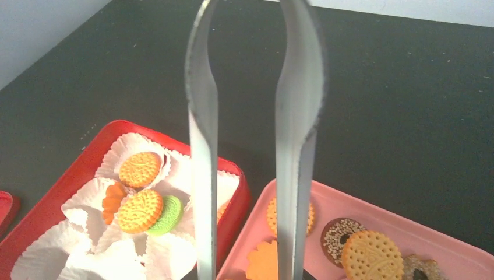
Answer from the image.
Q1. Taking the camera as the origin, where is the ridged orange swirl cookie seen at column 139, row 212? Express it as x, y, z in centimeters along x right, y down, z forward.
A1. (-10.4, 7.2, 25.1)

